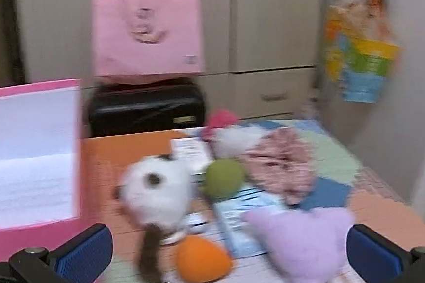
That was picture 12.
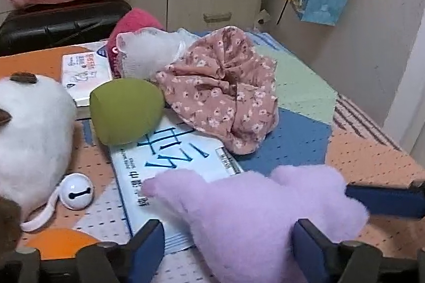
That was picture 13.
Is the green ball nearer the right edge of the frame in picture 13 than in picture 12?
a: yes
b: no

b

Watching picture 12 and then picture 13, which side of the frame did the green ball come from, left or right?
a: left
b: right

b

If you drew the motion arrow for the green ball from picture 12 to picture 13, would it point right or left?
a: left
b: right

a

